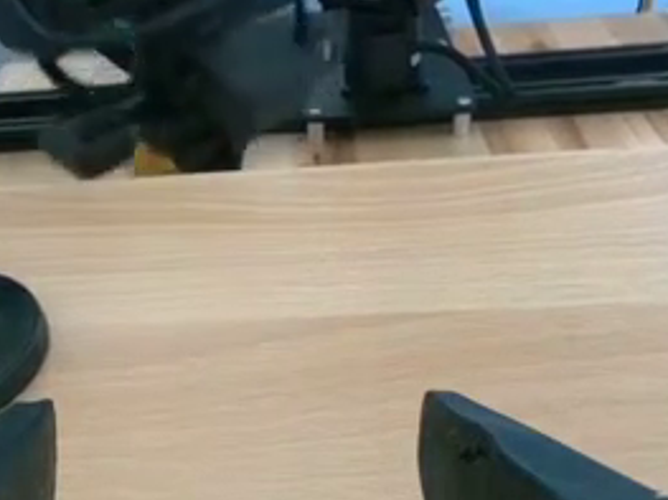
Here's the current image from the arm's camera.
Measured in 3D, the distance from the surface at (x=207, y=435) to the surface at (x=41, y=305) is 8.2cm.
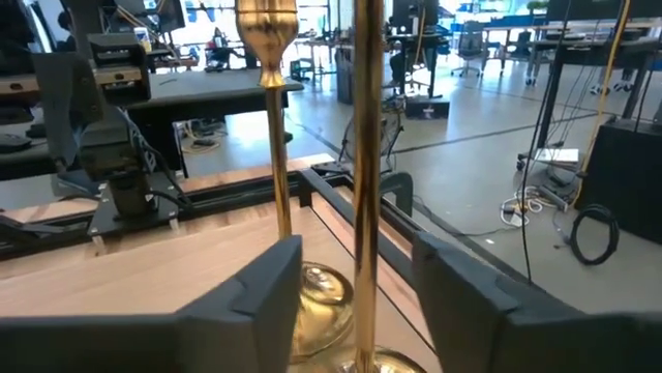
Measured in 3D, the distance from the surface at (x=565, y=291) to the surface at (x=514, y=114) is 336.7cm.
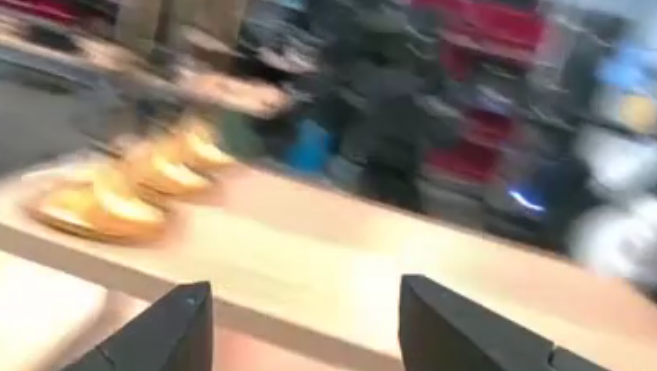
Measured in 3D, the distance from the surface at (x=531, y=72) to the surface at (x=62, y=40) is 289.2cm.
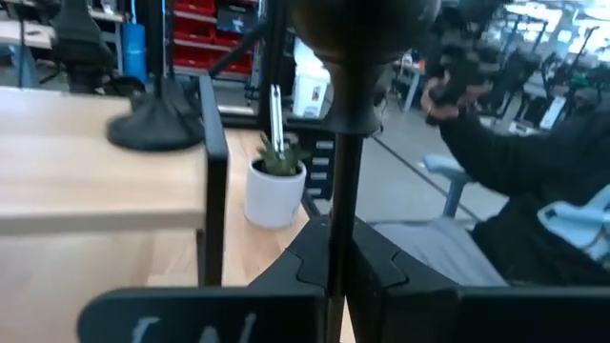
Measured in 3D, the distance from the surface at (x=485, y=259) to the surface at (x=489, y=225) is 8.2cm.
